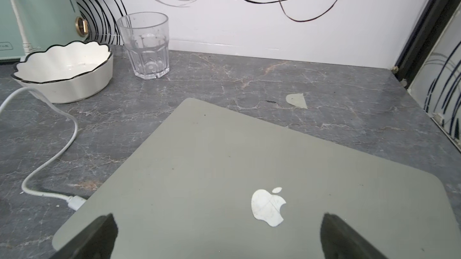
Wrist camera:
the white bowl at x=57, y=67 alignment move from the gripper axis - left: 29.9 cm, then down: 3.3 cm
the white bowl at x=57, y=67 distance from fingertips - 43.4 cm
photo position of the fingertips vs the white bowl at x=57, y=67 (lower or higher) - lower
